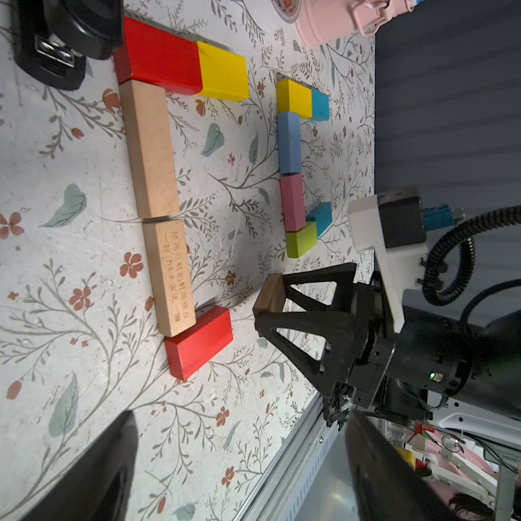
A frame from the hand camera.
Q1. If I'm the end effector, what's the offset to the wood block at (167, 257) from my fingertips? Round it.
A1. Left by 5 centimeters, up by 0 centimeters, forward by 11 centimeters.

Q2. Is the red block at (158, 58) within a radius of 50 centimeters around the gripper fingertips? (Y/N)
A2. Y.

Q3. If the end effector travels 40 centimeters straight along where it's pointed, does it stop short of the yellow block at (222, 66)? (Y/N)
A3. N.

Q4. To center the gripper on the yellow block at (222, 66), go left or right?
A4. Left.

